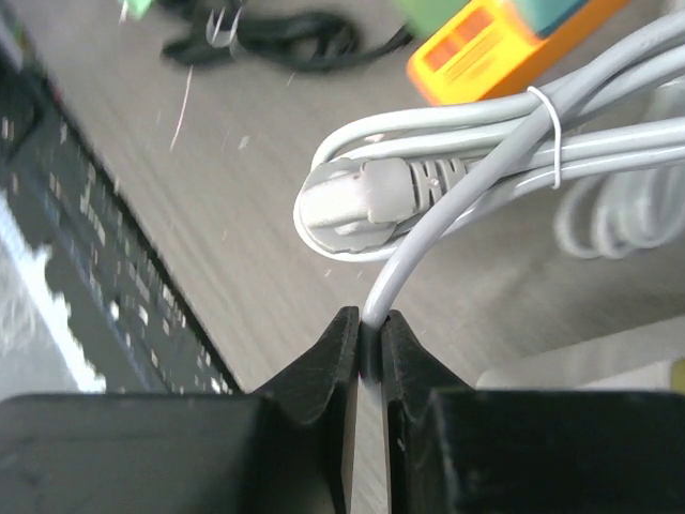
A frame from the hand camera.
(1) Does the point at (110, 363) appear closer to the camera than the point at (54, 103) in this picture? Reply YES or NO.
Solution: YES
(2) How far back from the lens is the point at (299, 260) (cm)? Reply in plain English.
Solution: Around 32.8 centimetres.
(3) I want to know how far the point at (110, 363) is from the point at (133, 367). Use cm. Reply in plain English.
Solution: Close to 2.5 centimetres.
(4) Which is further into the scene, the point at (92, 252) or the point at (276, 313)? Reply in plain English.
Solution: Probably the point at (92, 252).
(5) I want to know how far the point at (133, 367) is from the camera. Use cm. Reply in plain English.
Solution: Roughly 38.6 centimetres.
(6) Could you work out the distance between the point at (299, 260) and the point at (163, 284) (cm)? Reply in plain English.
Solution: ~12.7 centimetres
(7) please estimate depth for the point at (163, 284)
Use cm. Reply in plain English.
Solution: Somewhere near 38.2 centimetres.
